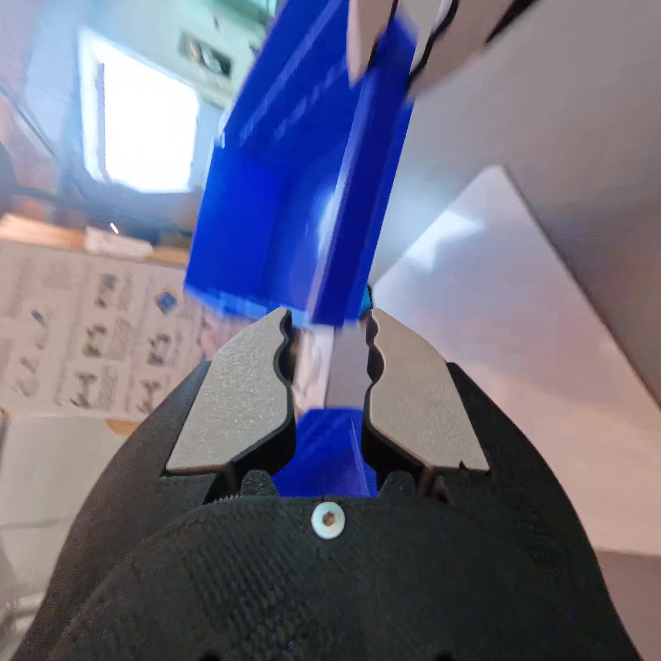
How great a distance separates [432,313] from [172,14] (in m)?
6.628

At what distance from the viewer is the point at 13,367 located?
0.461 metres

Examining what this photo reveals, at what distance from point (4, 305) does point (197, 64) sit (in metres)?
5.863

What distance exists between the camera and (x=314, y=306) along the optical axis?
172 millimetres

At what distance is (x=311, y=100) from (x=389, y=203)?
0.221 m

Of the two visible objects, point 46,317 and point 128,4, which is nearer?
point 46,317

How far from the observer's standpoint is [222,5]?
4428 mm

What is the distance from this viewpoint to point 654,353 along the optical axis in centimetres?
16.2

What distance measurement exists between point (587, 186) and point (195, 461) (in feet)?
0.966

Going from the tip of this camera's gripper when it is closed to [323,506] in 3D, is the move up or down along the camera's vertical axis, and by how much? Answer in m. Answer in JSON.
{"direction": "down", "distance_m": 0.042}

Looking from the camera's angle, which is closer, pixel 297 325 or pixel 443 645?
pixel 443 645

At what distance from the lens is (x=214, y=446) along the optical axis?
0.218ft

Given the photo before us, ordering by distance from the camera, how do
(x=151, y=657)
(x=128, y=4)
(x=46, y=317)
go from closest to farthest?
(x=151, y=657) → (x=46, y=317) → (x=128, y=4)

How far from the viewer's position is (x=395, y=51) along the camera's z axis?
17.0 centimetres

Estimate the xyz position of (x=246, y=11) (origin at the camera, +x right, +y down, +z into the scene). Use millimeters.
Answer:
(-1363, -5161, 4492)

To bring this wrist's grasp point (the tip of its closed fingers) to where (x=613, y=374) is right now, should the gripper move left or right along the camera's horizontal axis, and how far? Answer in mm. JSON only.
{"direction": "right", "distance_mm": 180}

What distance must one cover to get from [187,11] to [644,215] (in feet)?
22.214

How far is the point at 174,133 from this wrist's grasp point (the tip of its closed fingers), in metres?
0.742

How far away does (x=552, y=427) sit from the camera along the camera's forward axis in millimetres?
201

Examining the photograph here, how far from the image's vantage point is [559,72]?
235mm

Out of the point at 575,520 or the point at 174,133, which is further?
the point at 174,133

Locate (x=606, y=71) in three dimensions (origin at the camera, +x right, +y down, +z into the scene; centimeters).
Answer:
(20.4, -19.1, 20.5)

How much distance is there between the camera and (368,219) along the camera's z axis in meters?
0.181

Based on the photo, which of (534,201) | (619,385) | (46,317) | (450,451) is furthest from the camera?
(46,317)

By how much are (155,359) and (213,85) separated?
5.811m

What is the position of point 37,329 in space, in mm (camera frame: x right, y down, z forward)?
(-497, -2, 471)

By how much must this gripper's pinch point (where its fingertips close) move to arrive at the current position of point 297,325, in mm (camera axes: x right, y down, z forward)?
(-21, 5, 38)
